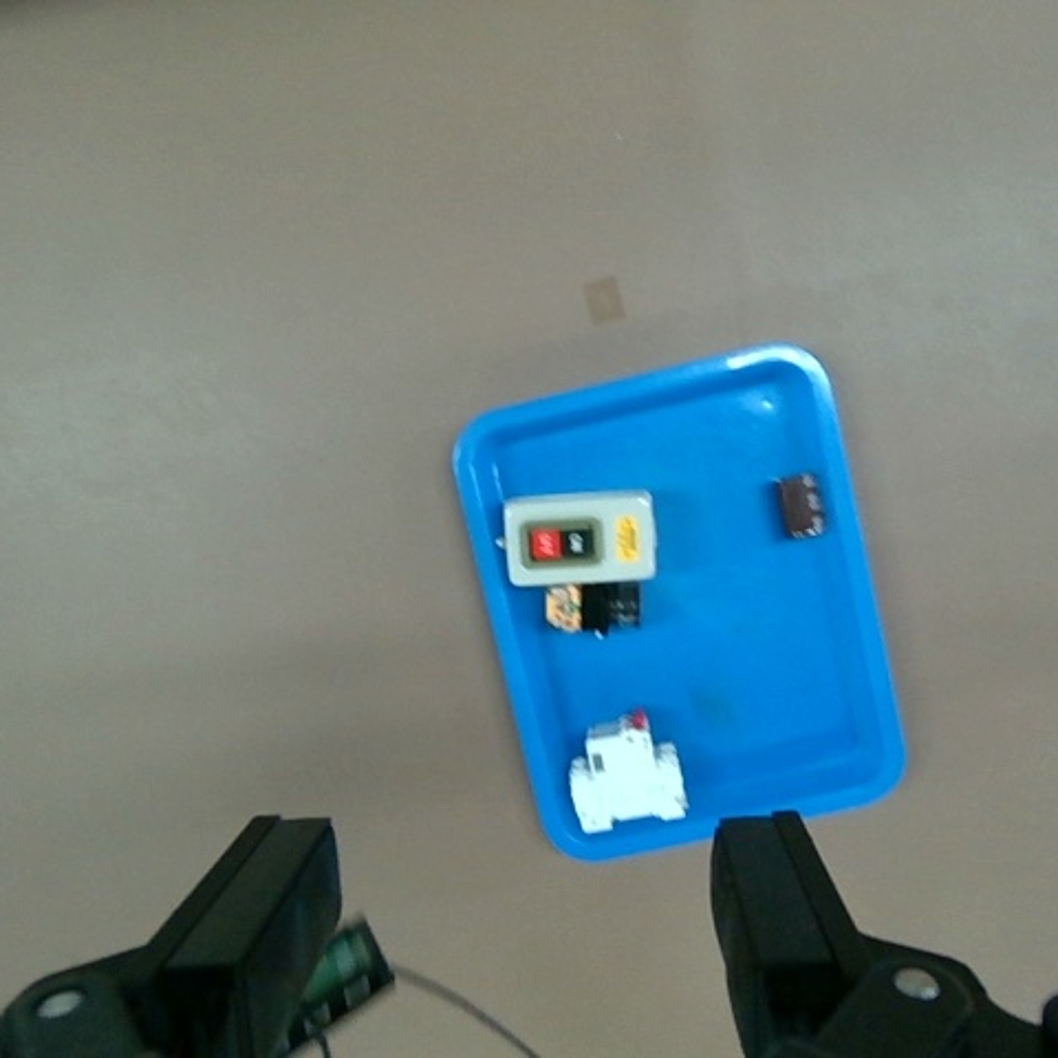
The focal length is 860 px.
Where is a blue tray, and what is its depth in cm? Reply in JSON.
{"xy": [752, 662], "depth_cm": 62.7}
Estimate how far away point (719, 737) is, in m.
0.634
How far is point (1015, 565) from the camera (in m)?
0.614
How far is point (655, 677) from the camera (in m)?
0.632
